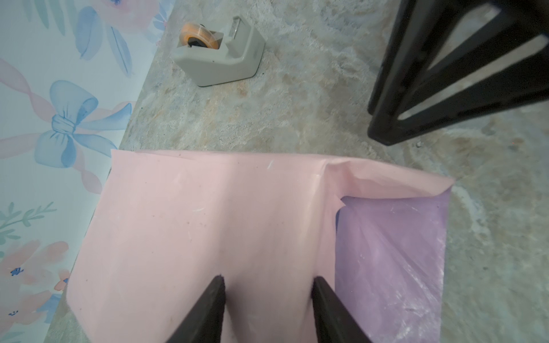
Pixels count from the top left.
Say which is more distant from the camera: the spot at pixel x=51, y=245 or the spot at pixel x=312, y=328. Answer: spot at pixel x=51, y=245
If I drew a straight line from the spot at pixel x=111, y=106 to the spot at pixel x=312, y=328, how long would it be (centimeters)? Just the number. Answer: 50.8
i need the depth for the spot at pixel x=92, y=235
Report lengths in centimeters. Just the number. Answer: 17.3
